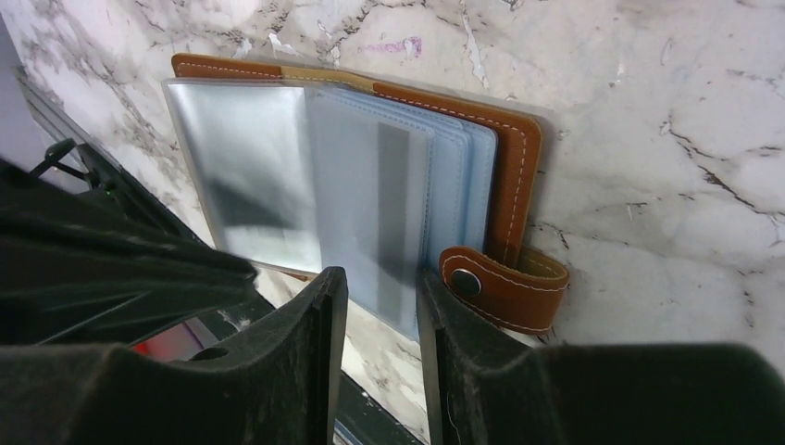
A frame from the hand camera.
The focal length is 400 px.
Align with the brown card holder at (505,280): left or right?
Answer:
right
